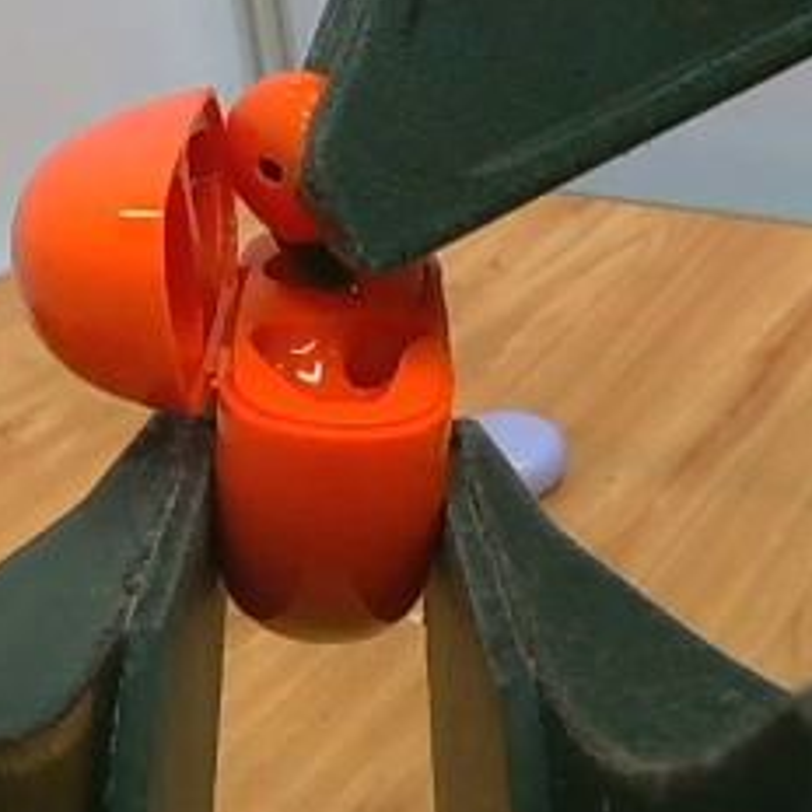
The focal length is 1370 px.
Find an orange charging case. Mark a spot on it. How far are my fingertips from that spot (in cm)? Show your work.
Where the fingertips would meet: pixel (330, 434), depth ≈ 14.9 cm
Orange charging case: pixel (320, 365), depth ≈ 11.7 cm
Forward = object depth - fingertip depth = 11.7 - 14.9 = -3.2 cm
Right of the fingertips ≈ -0.1 cm
Down from the fingertips ≈ -1.0 cm
Straight-line distance = sqrt(forward^2 + right^2 + down^2) = sqrt((-3.2)^2 + (-0.1)^2 + (-1.0)^2) = 3.4 cm
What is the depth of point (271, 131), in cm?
12.2
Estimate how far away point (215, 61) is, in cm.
101.6
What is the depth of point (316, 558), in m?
0.113
